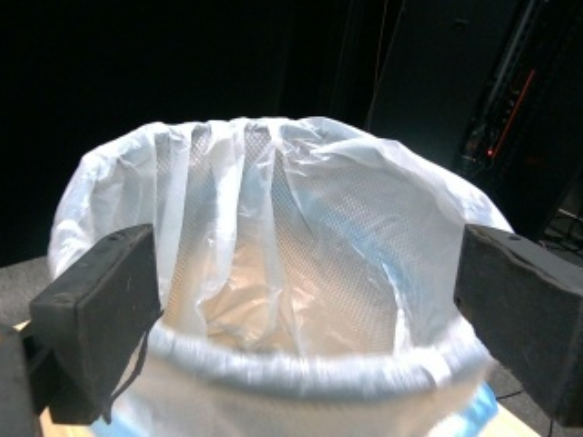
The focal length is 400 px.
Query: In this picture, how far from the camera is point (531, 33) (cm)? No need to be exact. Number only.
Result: 168
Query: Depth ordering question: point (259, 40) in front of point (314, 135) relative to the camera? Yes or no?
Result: no
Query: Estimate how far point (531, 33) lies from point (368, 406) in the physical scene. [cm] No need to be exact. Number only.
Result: 200
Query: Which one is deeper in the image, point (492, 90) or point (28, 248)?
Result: point (492, 90)
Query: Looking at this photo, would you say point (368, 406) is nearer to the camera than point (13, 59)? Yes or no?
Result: yes
